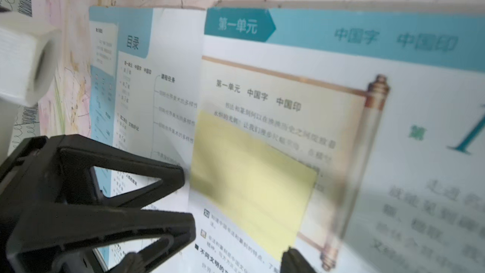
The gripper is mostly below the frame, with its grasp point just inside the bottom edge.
I need to know whether the pale yellow sticky note is less than 2 centimeters from the hand's fingertips. (Y/N)
Answer:
N.
